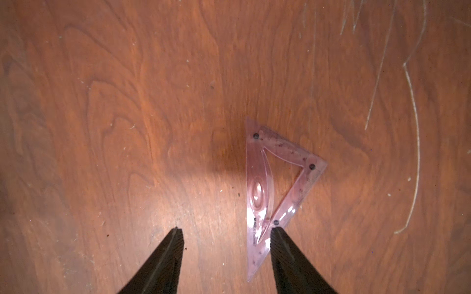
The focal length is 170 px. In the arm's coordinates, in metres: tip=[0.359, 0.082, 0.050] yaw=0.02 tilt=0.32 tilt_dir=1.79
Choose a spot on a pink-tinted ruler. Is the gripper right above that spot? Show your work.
Pink-tinted ruler: pixel (264, 140)
Going straight down, the gripper lands at: (233, 204)
Offset right in the image ≈ 0.022 m
Offset up in the image ≈ 0.050 m
Image right, in the arm's axes = (cos(yaw), sin(yaw)) = (cos(0.02), sin(0.02)) = (1.000, 0.020)
Image up, in the arm's axes = (-sin(yaw), cos(yaw)) = (-0.020, 1.000)
Move = offset right · image right + offset up · image up = 0.022 · (1.000, 0.020) + 0.050 · (-0.020, 1.000) = (0.021, 0.050) m
New position = tip + move = (0.359, 0.082) + (0.021, 0.050) = (0.380, 0.132) m
Length of the move = √(0.021² + 0.050²) = 0.054 m
Lined up (within 0.02 m)? 0.054 ≥ 0.02, so no
